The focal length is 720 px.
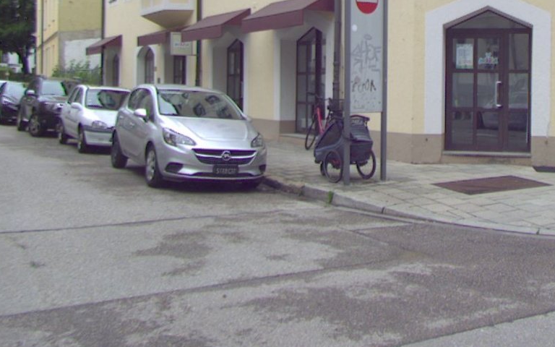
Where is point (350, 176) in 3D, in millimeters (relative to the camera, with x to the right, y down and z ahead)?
(1124, 53, 10950)

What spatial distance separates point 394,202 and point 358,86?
2.04m

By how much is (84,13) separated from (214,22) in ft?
81.9

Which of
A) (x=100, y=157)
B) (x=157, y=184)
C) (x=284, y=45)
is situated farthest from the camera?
(x=284, y=45)

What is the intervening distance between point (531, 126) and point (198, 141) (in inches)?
233

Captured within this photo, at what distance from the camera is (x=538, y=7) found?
11594 mm

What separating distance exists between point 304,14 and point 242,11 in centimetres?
291

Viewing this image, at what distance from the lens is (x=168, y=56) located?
2468 centimetres

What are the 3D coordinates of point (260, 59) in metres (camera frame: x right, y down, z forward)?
(-0.41, -2.74, 17.95)

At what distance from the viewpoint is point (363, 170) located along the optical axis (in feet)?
35.7

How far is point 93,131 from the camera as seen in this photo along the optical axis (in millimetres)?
15136

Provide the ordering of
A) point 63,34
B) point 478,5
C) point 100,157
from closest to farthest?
1. point 478,5
2. point 100,157
3. point 63,34

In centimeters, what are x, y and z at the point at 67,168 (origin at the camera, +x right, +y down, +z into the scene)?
(-345, -12, 1255)

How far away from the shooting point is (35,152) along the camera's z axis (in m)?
15.2

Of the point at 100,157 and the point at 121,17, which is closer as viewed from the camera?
the point at 100,157

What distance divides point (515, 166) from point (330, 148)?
3301 millimetres

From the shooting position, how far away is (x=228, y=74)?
68.9ft

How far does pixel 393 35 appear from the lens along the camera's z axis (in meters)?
12.9

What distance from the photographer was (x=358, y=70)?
1026 centimetres

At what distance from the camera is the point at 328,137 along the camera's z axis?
1110cm

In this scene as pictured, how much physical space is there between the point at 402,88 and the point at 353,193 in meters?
3.80

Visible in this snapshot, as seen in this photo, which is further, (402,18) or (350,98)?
(402,18)
